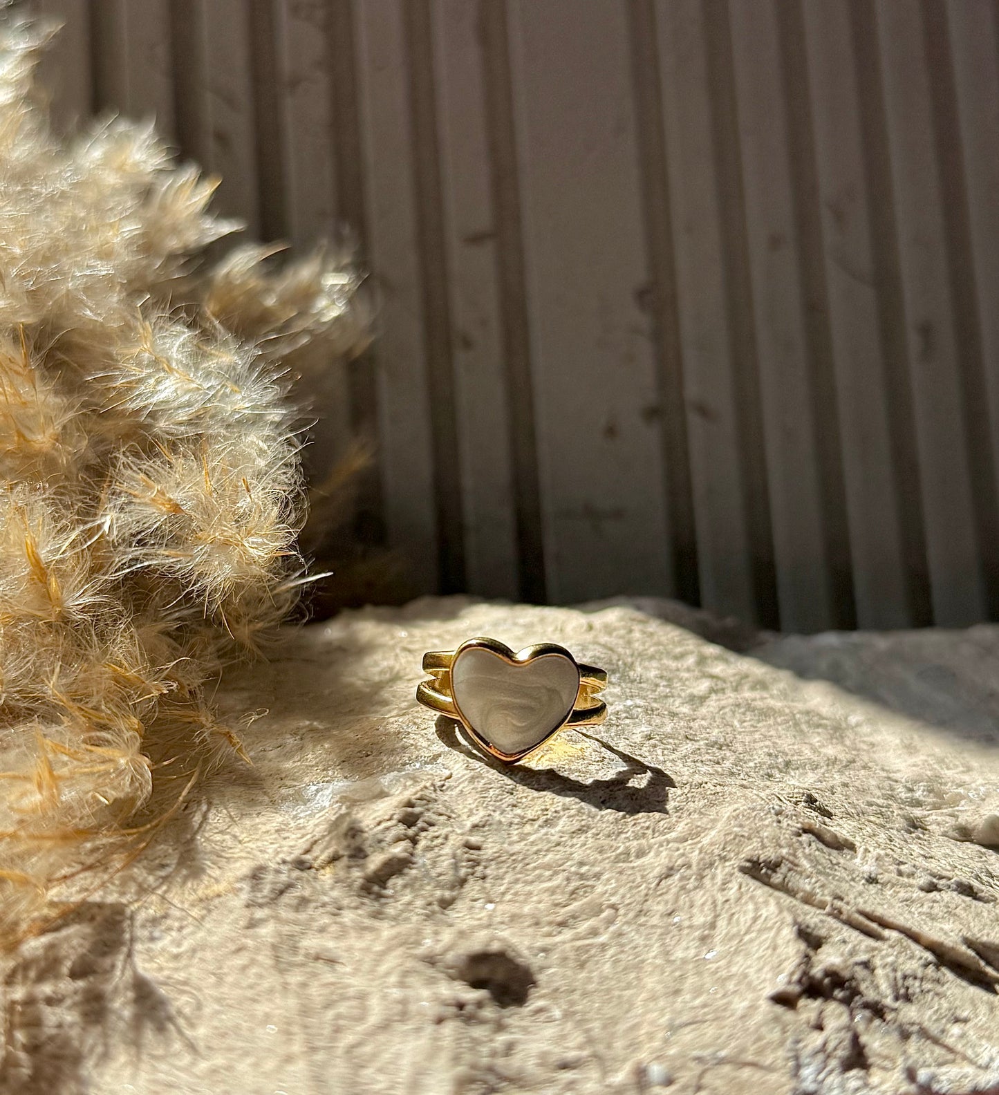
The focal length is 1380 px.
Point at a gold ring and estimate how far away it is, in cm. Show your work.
Location: (511, 693)
Endpoints: (419, 686), (605, 704)
Size in pixels = √((605 − 419)² + (704 − 686)²) = 187 px
Real size ≈ 2.0 cm
Distance = focal length × real size / size in pixels = 1380 × 2.0 / 187 = 14.8 cm
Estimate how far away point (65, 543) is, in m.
0.143
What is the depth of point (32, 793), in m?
0.130
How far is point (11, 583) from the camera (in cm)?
14.0
